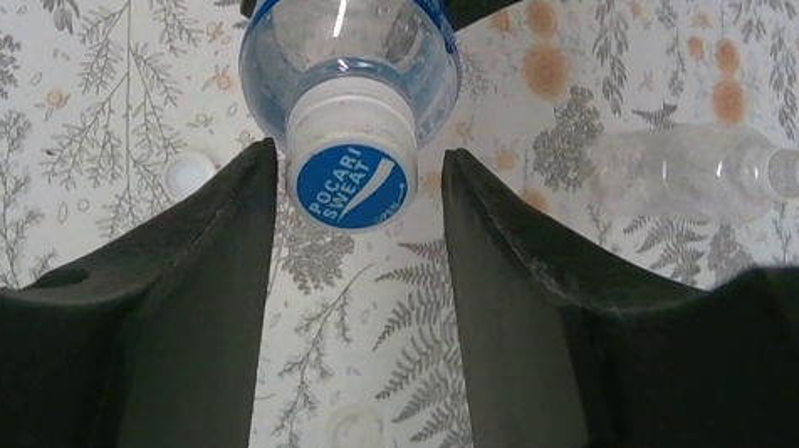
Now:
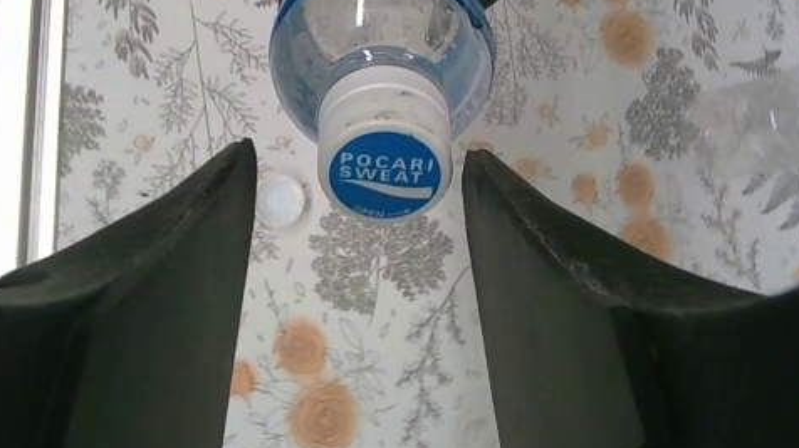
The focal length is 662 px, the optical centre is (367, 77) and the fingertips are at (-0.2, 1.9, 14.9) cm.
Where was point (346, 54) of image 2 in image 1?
[323, 61]
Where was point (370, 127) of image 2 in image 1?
[347, 139]
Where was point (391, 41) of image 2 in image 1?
[369, 54]
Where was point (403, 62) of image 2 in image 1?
[379, 77]
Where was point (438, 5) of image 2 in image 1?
[419, 27]
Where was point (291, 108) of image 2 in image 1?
[256, 103]
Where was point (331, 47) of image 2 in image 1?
[308, 51]
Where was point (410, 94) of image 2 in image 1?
[385, 111]
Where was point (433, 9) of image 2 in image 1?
[414, 29]
